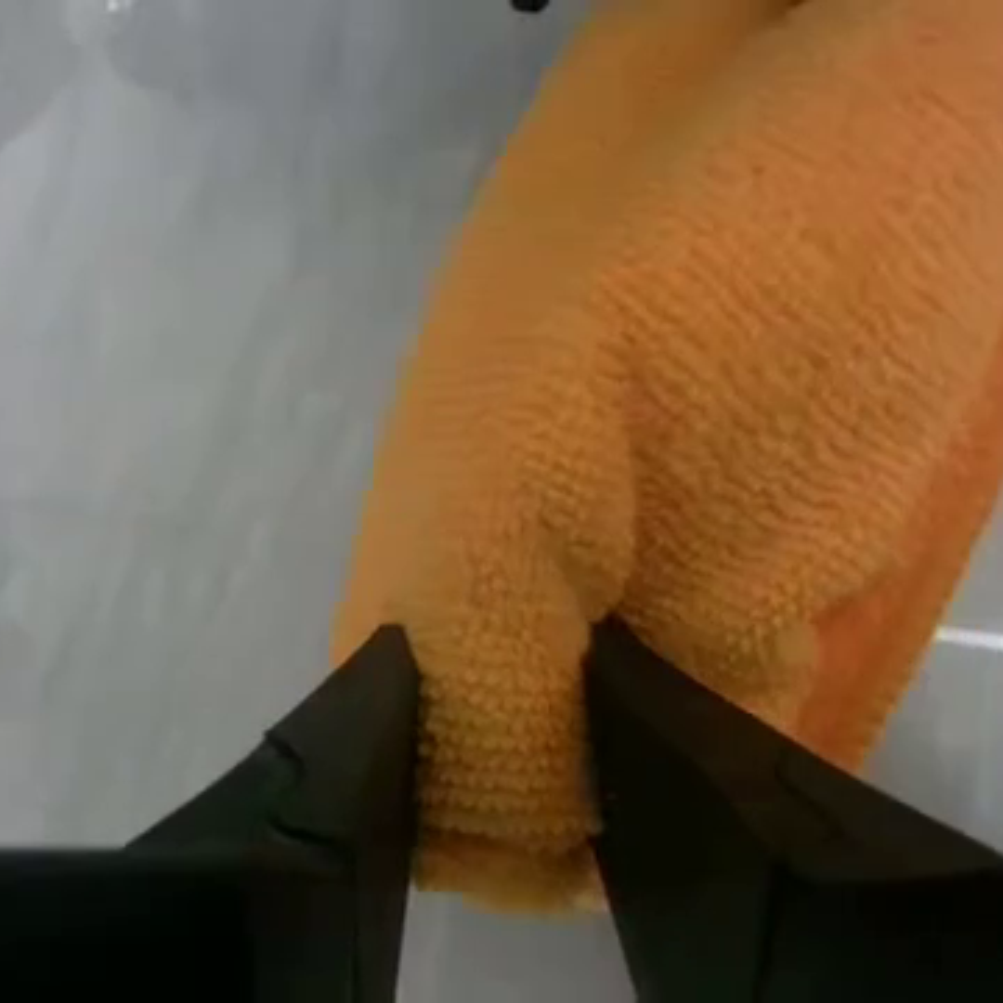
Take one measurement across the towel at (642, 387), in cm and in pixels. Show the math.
Real size: about 6.9 cm
Opposite edges: (434, 305), (981, 521)
Apparent size = sqrt((981 - 434)^2 + (521 - 305)^2) = 588 px
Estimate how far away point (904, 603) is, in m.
0.10
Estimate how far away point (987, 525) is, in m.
0.10
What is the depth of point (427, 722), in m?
0.09
